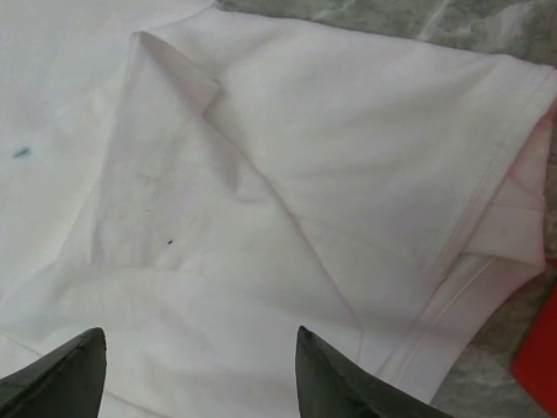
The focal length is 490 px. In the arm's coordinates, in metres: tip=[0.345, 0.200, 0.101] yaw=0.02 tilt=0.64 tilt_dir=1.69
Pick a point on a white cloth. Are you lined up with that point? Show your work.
White cloth: at (151, 166)
Where the gripper would land if it went straight down: (219, 278)
Error right in the picture ≈ -0.030 m
Error up in the picture ≈ 0.053 m
Picture right, in the arm's axes = (cos(yaw), sin(yaw)) = (cos(0.02), sin(0.02)) = (1.000, 0.020)
Picture up, in the arm's axes = (-sin(yaw), cos(yaw)) = (-0.020, 1.000)
Move = error right · picture right + error up · picture up = -0.030 · (1.000, 0.020) + 0.053 · (-0.020, 1.000) = (-0.031, 0.052) m
New position = tip + move = (0.345, 0.200) + (-0.031, 0.052) = (0.314, 0.252) m
Distance to move = √((-0.031)² + 0.052²) = 0.061 m
Lined up (within 0.02 m)? 0.061 ≥ 0.02, so no
